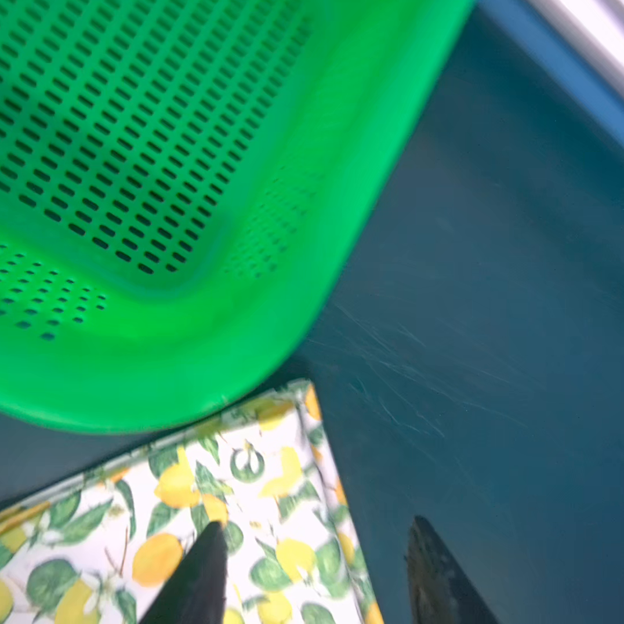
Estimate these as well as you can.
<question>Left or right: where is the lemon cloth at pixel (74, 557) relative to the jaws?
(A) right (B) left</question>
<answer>(B)</answer>
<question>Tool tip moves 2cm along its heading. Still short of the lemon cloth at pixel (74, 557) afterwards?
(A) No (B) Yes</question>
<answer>(B)</answer>
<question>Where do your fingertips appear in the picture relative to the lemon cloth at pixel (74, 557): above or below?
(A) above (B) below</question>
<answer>(A)</answer>
